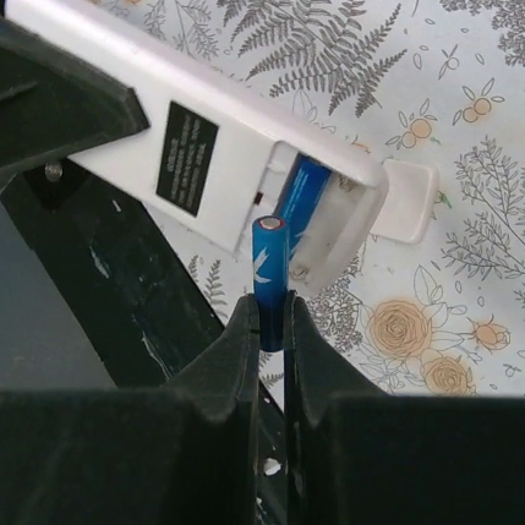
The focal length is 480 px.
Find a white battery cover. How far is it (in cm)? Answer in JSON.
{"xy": [408, 201], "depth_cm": 29.8}
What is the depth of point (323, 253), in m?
0.15
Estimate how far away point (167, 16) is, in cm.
36.0
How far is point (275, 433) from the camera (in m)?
0.36
